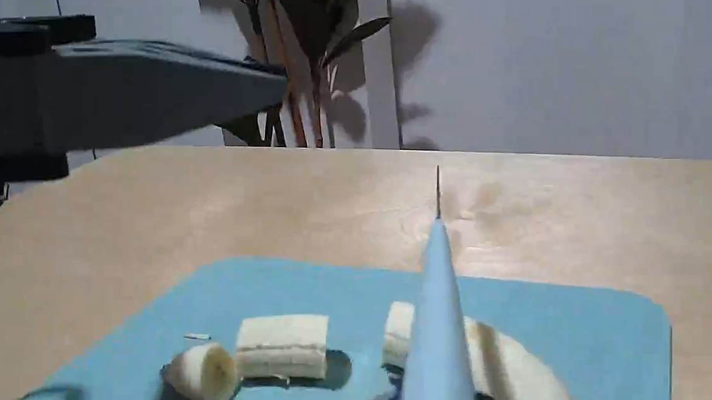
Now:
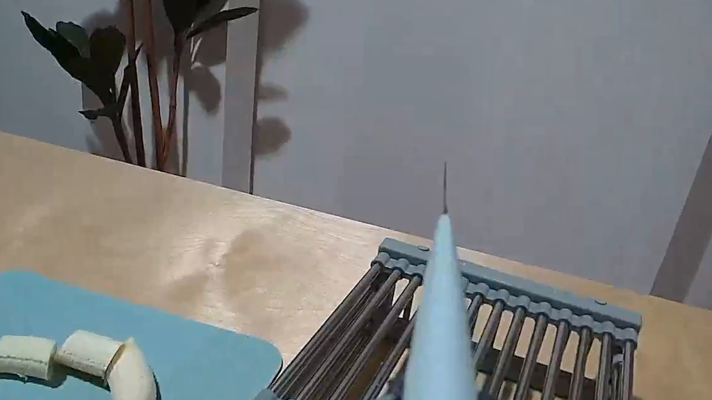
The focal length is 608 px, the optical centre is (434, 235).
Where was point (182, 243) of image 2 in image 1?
[409, 205]
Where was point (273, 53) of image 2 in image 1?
[411, 70]
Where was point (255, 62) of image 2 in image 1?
[393, 83]
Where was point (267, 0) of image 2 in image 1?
[396, 15]
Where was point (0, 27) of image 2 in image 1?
hidden
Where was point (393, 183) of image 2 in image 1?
hidden
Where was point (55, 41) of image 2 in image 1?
hidden
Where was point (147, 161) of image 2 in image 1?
hidden
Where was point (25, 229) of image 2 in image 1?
[209, 218]
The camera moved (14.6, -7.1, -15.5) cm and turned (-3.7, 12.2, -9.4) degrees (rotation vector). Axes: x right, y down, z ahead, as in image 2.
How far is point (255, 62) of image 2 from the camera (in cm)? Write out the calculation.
Match in image 1: (393, 83)
Lens distortion: small
Corrected for the turn = (393, 83) rotated by (3.7, -12.2, 9.4) degrees = (288, 19)
Shift in y = 19 - 62 = -43 px
Pixels from centre = 19 - 235 = -216 px
Depth = (focal length · move down - pixels from centre · move ahead) / shift = (608 · (-7.1) - (-216) · (-15.5)) / (-43) = (-4316.8 - 3348) / (-43) = -7664.8 / (-43) = 178.3 cm
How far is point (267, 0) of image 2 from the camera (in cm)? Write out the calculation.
Match in image 1: (396, 15)
Lens distortion: too large to triangulate
Depth by eye ≈ 175.9 cm
